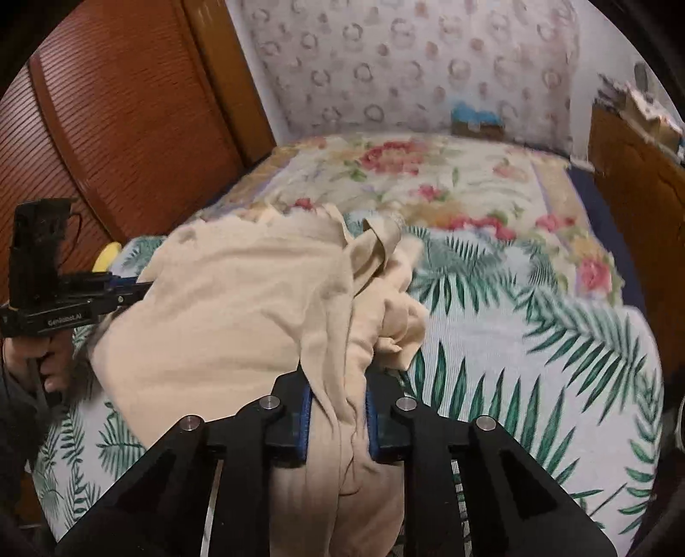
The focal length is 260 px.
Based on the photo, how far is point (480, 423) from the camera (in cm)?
6.4

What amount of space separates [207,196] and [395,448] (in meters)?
1.191

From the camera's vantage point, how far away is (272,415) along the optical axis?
7.1cm

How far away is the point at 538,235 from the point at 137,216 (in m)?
1.237

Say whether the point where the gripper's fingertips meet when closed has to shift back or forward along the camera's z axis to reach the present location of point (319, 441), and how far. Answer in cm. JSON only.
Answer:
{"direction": "back", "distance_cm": 5.6}

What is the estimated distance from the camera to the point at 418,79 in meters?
1.236

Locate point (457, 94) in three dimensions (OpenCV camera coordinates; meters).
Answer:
(0.768, -1.193, 1.208)

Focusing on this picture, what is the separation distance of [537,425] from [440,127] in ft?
6.061

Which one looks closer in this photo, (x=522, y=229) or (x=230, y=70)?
(x=522, y=229)

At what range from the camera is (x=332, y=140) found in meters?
1.123

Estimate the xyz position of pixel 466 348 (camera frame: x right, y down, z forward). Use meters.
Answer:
(0.070, 0.034, 0.127)

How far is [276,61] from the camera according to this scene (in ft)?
4.582

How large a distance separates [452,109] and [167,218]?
170.9 centimetres

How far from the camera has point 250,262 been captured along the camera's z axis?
170mm

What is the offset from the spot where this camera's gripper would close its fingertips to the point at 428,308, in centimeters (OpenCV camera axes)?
(5.4, -2.3, 2.0)

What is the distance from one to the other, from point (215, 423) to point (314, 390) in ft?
0.117

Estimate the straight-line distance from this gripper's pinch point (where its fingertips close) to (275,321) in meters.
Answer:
0.036

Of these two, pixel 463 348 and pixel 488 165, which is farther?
pixel 488 165

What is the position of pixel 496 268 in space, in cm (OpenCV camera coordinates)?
(27.5, -2.8, 39.1)

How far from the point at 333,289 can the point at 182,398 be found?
9.6cm

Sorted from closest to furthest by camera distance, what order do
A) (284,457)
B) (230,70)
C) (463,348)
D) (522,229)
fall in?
1. (284,457)
2. (463,348)
3. (522,229)
4. (230,70)

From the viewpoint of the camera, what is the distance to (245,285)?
156 millimetres

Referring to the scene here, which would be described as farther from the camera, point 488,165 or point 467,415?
point 488,165

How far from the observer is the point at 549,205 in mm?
558

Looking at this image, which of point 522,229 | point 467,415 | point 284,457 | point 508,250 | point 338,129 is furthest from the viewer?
point 338,129

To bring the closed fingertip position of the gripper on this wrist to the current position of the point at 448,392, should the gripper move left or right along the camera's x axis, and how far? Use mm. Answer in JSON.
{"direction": "right", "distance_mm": 55}

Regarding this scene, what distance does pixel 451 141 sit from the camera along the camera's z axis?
922 mm
